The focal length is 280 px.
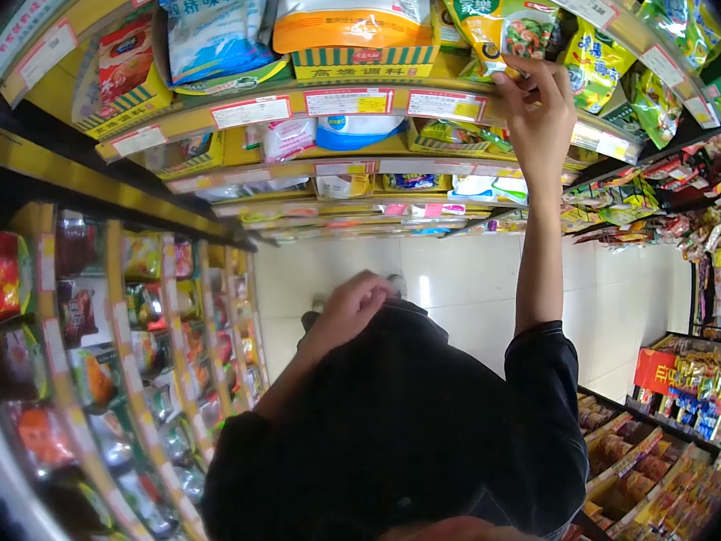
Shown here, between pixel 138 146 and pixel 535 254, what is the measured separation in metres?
0.524

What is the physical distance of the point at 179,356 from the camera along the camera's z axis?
0.649 m

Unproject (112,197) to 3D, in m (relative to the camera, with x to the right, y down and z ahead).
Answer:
(-0.691, -0.201, 0.539)

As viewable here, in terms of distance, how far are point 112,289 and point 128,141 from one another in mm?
354

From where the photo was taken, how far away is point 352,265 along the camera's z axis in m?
1.478

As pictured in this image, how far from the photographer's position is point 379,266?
4.919 feet

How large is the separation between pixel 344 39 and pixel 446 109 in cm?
15.6

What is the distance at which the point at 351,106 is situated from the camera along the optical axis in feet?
0.888

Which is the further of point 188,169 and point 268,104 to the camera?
point 188,169

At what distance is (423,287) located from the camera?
407.1cm

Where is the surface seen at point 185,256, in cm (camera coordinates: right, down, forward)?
(-57.4, -4.3, 80.1)

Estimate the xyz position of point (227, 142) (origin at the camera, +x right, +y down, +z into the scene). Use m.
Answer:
(-0.235, -0.226, 0.421)

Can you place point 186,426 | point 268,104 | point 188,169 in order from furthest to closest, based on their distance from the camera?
point 186,426 > point 188,169 > point 268,104

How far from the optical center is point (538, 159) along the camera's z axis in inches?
8.90

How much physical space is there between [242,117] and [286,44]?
0.402ft

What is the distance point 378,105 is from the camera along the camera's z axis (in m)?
0.272

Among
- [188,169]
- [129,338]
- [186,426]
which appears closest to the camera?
[188,169]

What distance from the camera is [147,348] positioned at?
1.819 feet

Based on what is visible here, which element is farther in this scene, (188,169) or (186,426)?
(186,426)

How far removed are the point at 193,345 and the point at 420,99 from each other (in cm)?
89.2

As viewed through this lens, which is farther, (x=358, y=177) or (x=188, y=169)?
(x=358, y=177)

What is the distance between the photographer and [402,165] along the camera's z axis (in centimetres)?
46.1

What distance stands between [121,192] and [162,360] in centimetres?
50.6
